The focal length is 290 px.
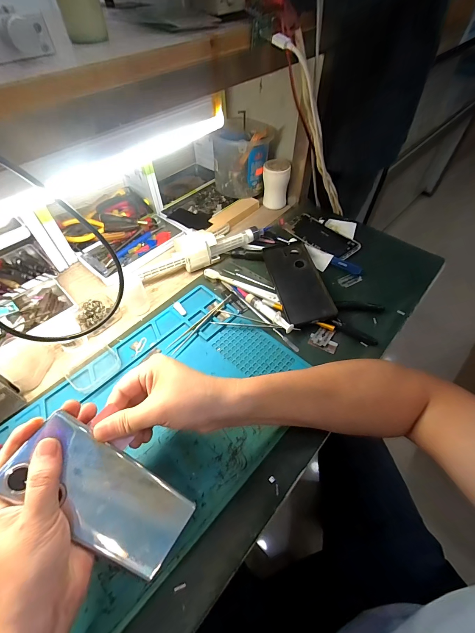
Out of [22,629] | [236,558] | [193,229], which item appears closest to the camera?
[22,629]

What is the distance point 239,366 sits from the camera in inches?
15.44

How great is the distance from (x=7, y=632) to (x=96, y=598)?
8.3 centimetres

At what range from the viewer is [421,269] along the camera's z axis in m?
0.48

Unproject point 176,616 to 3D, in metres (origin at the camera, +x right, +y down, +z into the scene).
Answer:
(-0.052, 0.256, 0.248)

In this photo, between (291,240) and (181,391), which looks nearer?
(181,391)

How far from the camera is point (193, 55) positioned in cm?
28.5

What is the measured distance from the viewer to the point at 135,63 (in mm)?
248

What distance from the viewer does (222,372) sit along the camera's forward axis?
38.7 centimetres

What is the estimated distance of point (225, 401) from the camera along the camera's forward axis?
0.27m

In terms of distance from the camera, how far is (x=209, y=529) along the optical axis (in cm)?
28.5

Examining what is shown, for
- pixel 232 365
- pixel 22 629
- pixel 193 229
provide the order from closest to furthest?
pixel 22 629
pixel 232 365
pixel 193 229

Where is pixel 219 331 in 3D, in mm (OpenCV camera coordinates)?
(-26, 21, 426)

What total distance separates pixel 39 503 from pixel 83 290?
0.35 meters

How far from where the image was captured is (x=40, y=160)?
0.25 m

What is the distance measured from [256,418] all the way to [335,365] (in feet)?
0.34

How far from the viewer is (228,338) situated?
420 millimetres

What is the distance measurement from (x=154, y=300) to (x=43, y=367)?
0.580 ft

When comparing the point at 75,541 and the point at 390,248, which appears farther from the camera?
the point at 390,248

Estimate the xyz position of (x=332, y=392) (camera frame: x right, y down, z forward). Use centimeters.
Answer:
(9.6, 7.7, 29.4)

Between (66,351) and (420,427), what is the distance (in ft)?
1.48

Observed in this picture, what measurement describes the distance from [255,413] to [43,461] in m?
0.18

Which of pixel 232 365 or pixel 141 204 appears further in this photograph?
pixel 141 204
